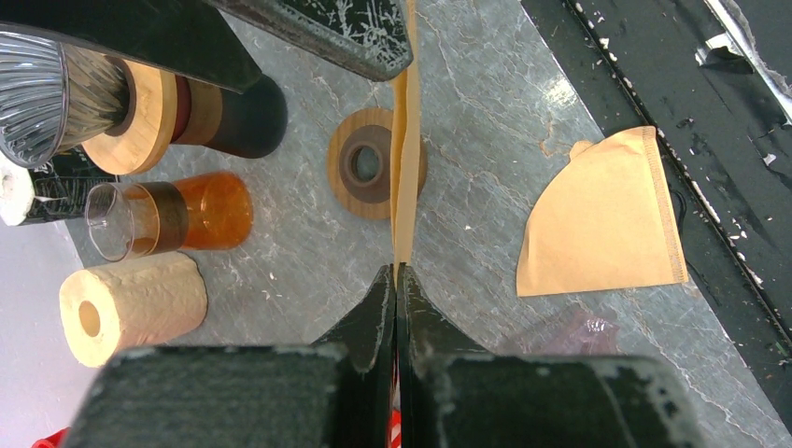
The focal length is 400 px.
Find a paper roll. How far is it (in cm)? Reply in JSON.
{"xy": [133, 301], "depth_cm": 42.1}
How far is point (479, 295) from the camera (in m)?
0.346
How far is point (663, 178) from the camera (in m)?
0.277
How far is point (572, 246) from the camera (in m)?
0.306
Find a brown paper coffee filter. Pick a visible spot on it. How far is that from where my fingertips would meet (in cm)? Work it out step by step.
Where the fingertips would meet: at (397, 275), depth ≈ 14.9 cm
Brown paper coffee filter: at (601, 245), depth ≈ 29.8 cm
Ahead = object depth − fingertip depth = 29.8 − 14.9 = 14.9 cm
Right of the fingertips ≈ 14.9 cm
Down from the fingertips ≈ -0.4 cm
Total distance = √(ahead² + right² + down²) = √(14.9² + 14.9² + (-0.4)²) = 21.1 cm
